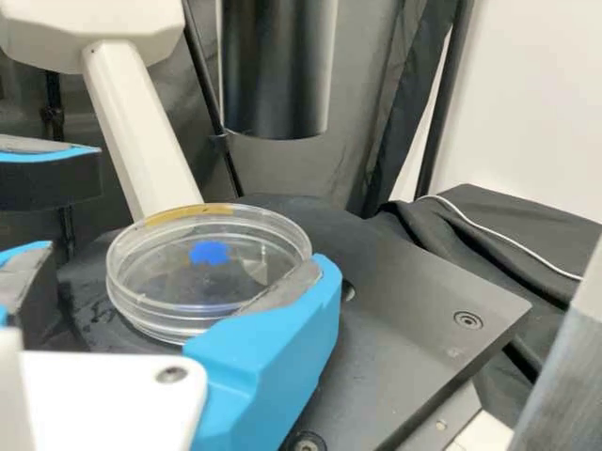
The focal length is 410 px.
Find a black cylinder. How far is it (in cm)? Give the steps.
Position in the image: (278, 75)
Edge pixels: (219, 69), (331, 69)
Apparent span = 331 - 219 = 112 px
Actual span ~ 4.3 cm
Depth = focal length * actual span / apparent span = 410 * 4.3 / 112 = 15.7 cm
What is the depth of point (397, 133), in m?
0.898
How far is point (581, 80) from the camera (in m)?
0.674
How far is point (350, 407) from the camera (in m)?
0.144
